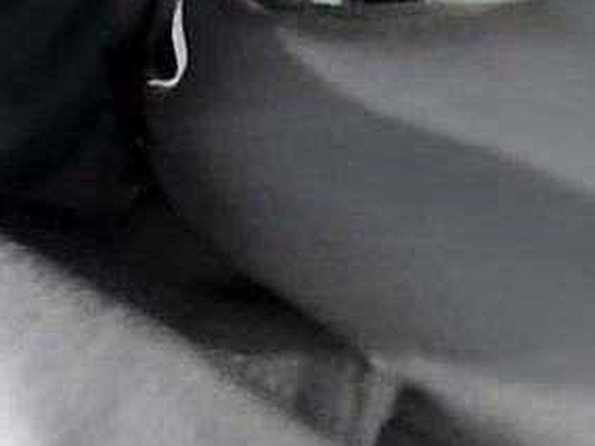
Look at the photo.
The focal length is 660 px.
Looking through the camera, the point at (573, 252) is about 10 centimeters away.
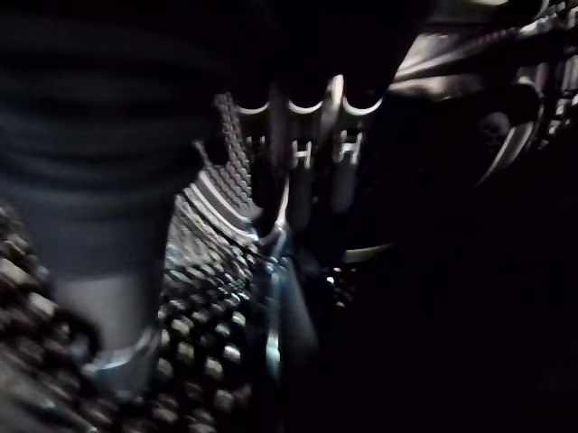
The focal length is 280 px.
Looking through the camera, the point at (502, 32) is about 14 centimeters away.
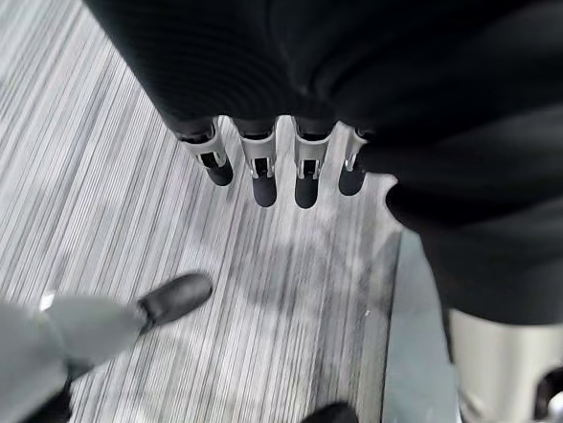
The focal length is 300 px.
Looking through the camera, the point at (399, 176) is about 7 centimeters away.
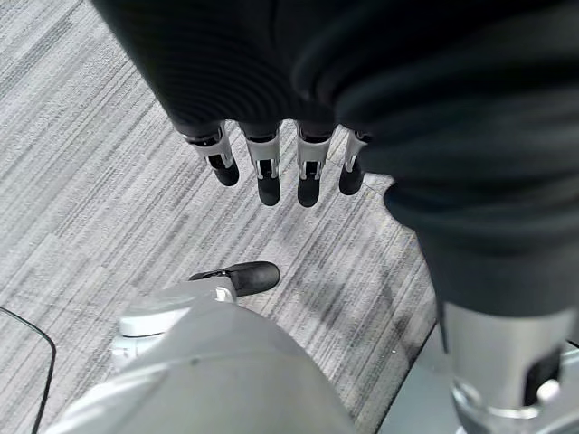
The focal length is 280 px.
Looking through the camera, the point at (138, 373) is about 18 centimeters away.
